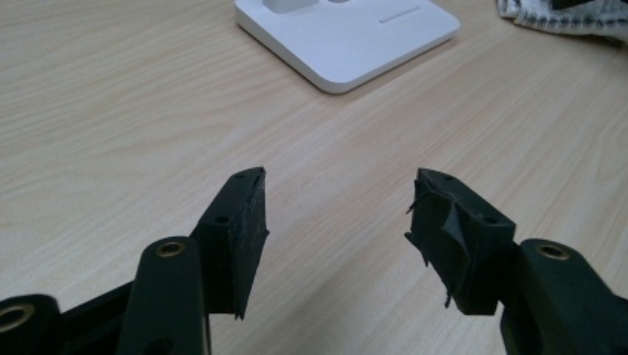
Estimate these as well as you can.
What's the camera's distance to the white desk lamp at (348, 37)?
24.0 centimeters
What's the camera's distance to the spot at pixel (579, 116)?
24.3 centimeters
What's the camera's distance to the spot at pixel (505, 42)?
30.0 centimeters
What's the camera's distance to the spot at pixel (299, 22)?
24.1 centimeters
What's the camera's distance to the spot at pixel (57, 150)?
16.4 centimeters
